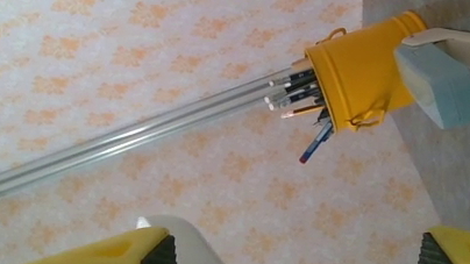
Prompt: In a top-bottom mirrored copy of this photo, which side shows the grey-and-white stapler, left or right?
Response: Right.

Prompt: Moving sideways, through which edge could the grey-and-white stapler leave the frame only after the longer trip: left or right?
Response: Left.

